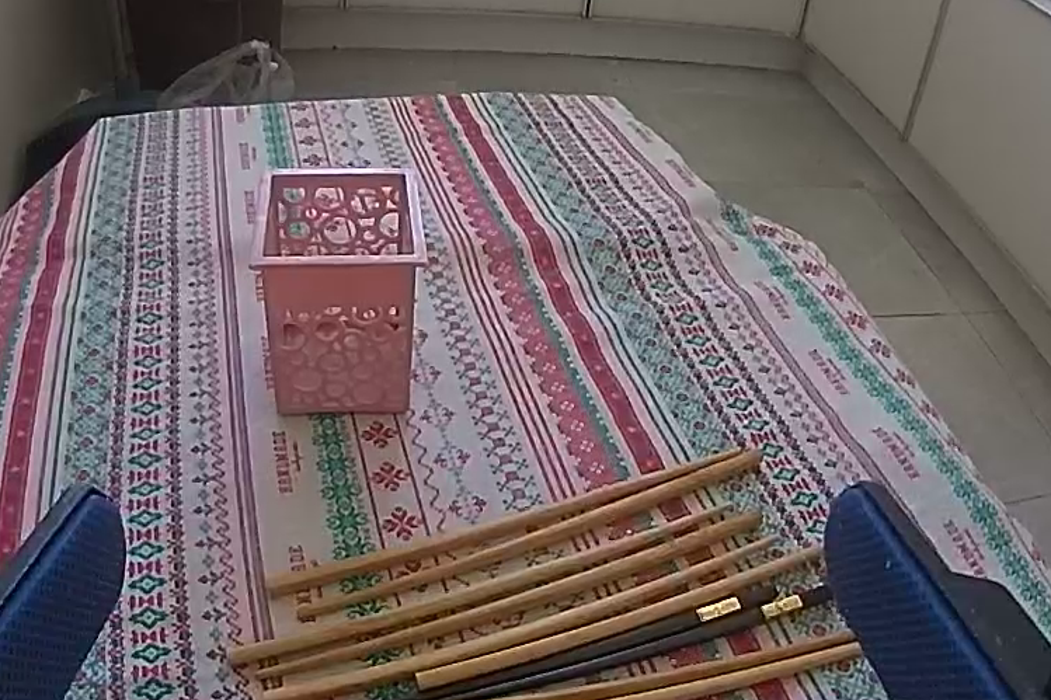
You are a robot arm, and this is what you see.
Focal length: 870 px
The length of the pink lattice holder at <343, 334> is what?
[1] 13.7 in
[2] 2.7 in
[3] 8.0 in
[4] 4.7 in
[4] 4.7 in
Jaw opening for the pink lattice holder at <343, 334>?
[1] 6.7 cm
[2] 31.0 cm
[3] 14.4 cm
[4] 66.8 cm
[1] 6.7 cm
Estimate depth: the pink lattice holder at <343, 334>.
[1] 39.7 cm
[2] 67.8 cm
[1] 39.7 cm
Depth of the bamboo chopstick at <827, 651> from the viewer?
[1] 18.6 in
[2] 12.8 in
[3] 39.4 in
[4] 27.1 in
[2] 12.8 in
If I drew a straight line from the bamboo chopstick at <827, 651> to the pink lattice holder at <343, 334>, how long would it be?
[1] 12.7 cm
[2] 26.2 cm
[2] 26.2 cm
